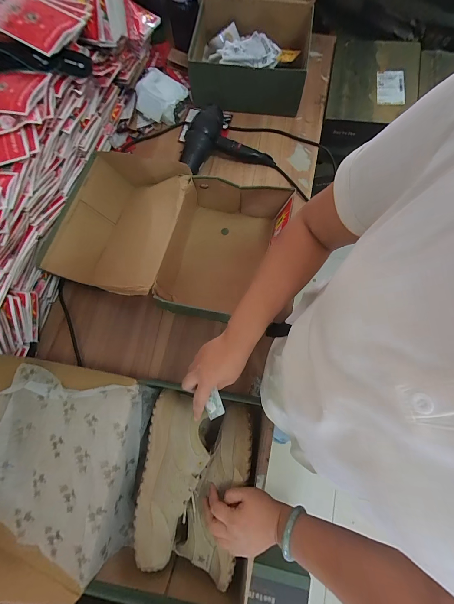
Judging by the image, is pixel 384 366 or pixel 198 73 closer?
pixel 384 366

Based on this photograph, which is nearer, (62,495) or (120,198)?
(62,495)

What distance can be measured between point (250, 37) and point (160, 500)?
3.632 ft

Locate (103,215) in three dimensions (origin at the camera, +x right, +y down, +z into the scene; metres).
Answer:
(-0.330, -0.232, 0.676)

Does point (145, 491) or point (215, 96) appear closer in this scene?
point (145, 491)

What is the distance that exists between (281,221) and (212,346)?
0.368 meters

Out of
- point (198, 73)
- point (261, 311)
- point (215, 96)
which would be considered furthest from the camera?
point (215, 96)

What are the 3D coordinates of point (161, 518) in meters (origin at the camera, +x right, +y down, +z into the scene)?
(-0.113, 0.371, 0.435)

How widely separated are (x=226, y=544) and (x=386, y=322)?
0.436 meters

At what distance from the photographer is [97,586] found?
40.7 cm

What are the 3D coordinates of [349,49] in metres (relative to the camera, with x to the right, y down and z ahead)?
(0.385, -0.795, 0.798)

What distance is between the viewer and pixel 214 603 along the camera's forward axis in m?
0.406

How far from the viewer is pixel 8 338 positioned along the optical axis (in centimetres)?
55.3

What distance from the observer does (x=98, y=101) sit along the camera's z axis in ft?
2.202

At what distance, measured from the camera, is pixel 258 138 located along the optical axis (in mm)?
758

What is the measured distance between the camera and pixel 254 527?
378 mm

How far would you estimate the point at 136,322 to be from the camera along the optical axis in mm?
654

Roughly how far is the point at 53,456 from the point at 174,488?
0.233 metres

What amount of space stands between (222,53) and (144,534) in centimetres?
109.0

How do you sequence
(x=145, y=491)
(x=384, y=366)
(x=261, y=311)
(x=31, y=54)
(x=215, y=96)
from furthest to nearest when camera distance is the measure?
(x=215, y=96) > (x=31, y=54) > (x=145, y=491) > (x=261, y=311) > (x=384, y=366)

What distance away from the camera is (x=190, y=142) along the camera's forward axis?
665mm

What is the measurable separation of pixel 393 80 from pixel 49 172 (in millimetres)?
992

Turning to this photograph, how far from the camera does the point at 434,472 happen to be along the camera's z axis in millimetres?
150
